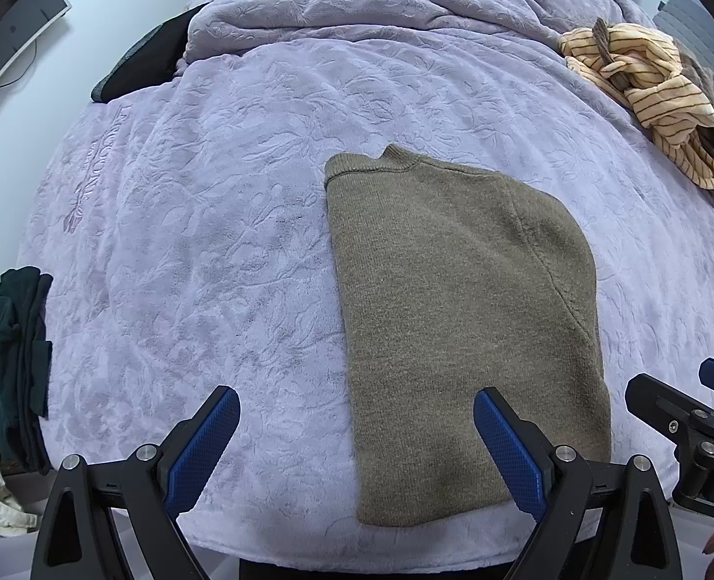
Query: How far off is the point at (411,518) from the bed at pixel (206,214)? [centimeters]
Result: 31.2
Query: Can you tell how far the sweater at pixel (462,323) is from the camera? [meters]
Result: 0.186
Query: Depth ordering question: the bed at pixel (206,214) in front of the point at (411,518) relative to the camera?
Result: no
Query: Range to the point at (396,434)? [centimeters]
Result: 15.8
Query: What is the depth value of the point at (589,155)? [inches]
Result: 11.3
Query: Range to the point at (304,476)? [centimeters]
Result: 19.4
